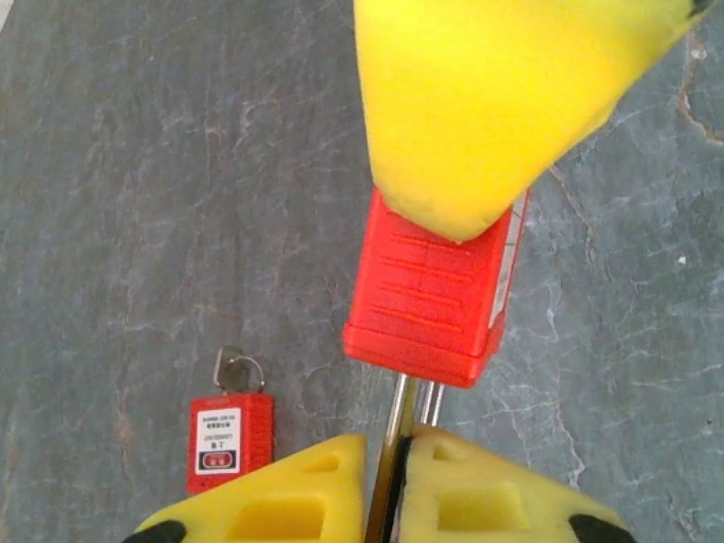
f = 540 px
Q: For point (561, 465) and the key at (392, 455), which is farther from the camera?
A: Point (561, 465).
